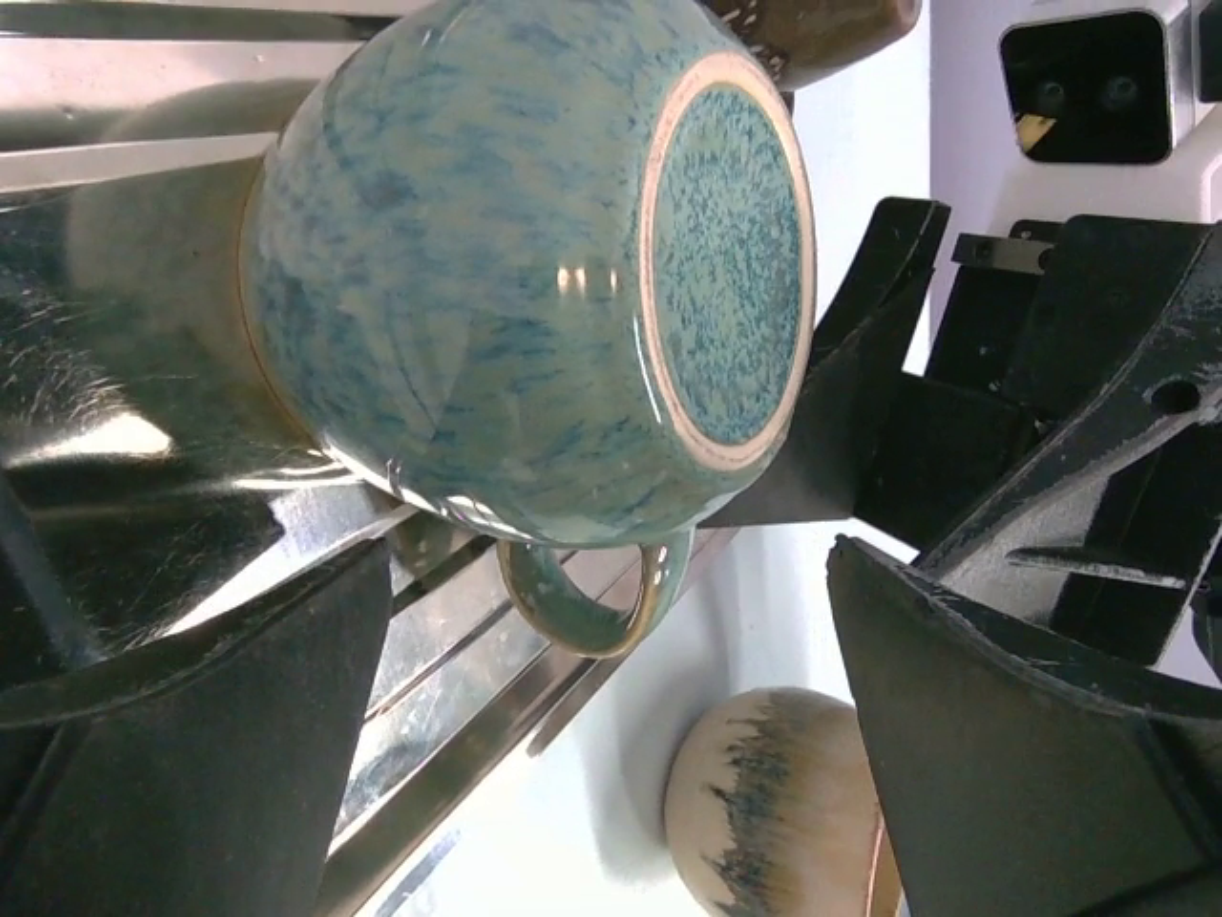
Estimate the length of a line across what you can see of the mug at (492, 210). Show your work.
Actual span ≈ 10.2 cm
Opposite edges: (333, 76), (776, 449)
Apparent span = √((776 − 333)² + (449 − 76)²) = 579 px
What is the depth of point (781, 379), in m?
0.15
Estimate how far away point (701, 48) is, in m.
0.12
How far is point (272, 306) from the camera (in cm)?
12.8
